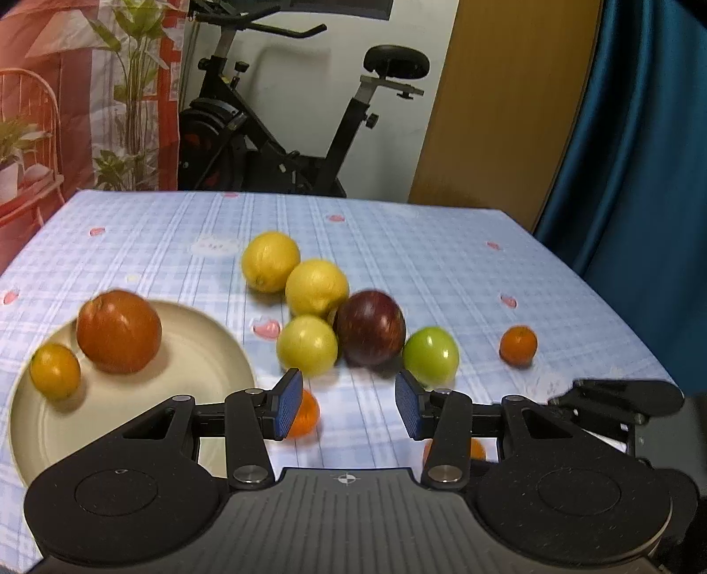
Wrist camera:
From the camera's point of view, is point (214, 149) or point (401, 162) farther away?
point (401, 162)
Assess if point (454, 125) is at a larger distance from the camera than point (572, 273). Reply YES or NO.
YES
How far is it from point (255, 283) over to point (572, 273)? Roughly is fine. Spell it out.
fifty-three centimetres
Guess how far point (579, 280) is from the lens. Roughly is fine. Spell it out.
forty-nine centimetres
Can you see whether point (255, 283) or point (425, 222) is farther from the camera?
point (425, 222)
